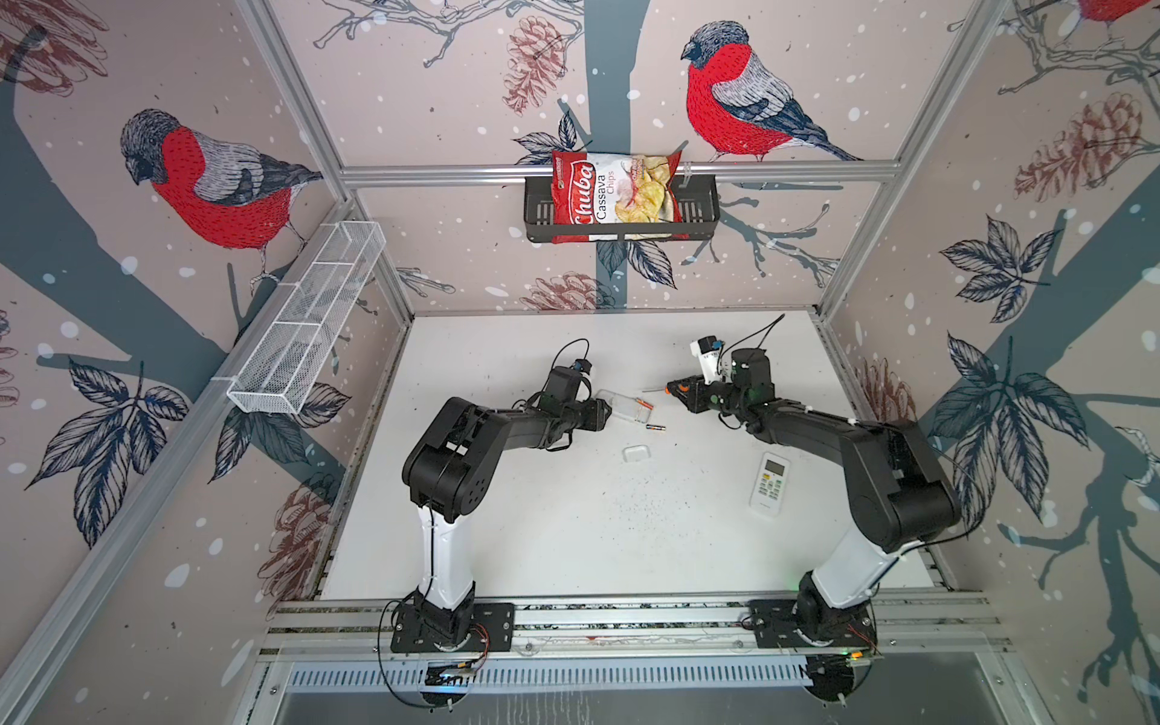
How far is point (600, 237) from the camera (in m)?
0.915
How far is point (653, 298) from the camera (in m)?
1.253
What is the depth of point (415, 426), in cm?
102.8
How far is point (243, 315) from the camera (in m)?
0.720
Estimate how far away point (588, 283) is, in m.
1.216
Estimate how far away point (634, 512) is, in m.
0.877
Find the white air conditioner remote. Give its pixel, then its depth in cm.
(769, 486), 89.4 cm
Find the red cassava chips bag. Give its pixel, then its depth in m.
(587, 189), 0.884 m
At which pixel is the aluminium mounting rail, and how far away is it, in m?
(915, 623), 0.758 m
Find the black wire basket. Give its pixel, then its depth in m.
(700, 200), 0.961 m
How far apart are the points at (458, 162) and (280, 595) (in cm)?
90.0
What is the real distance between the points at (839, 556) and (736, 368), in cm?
31.8
